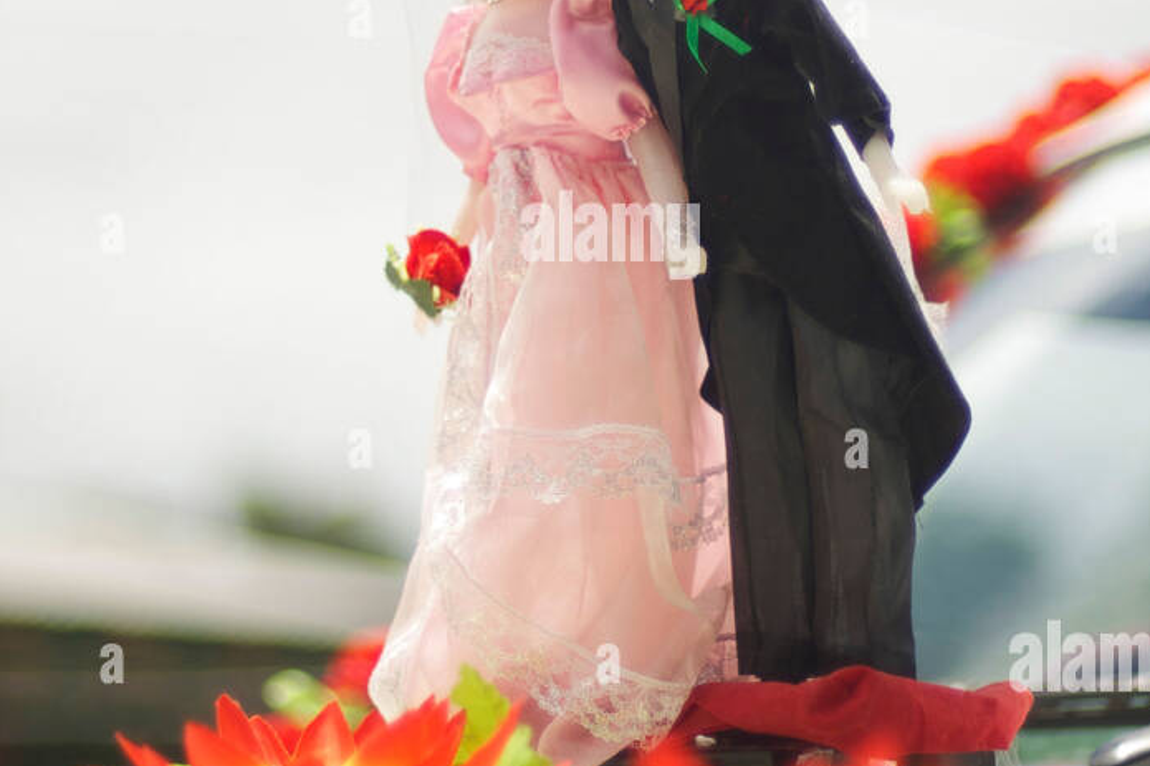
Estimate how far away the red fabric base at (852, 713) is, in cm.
119.3
